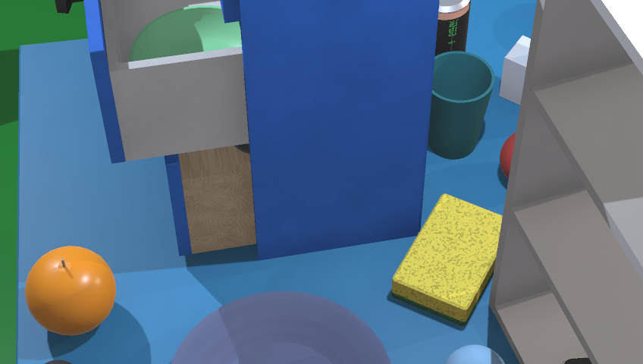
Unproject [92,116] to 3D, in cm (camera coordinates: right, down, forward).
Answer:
(-23.5, -6.7, 135.4)

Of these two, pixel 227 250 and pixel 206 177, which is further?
pixel 227 250

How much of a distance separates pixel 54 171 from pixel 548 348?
20.13 inches

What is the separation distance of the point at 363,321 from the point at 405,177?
0.133 m

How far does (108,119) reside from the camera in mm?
1071

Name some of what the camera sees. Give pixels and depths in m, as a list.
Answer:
- cup (458, 116): 1.253 m

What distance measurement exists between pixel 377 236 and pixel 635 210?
15.11 inches

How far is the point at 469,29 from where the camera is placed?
1.433 metres

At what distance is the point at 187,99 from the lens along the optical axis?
1074 millimetres

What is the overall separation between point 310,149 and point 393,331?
0.186 m

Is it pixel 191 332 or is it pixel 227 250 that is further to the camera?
pixel 227 250

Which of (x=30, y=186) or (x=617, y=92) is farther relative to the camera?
(x=30, y=186)

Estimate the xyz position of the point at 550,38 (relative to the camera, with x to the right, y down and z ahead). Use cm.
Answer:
(16.3, -10.2, 93.6)

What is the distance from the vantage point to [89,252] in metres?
1.165

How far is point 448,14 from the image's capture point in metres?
1.262

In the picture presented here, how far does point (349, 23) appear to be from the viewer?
3.357ft

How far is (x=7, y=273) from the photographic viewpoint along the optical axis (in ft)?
7.653

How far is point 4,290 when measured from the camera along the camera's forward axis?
7.574ft
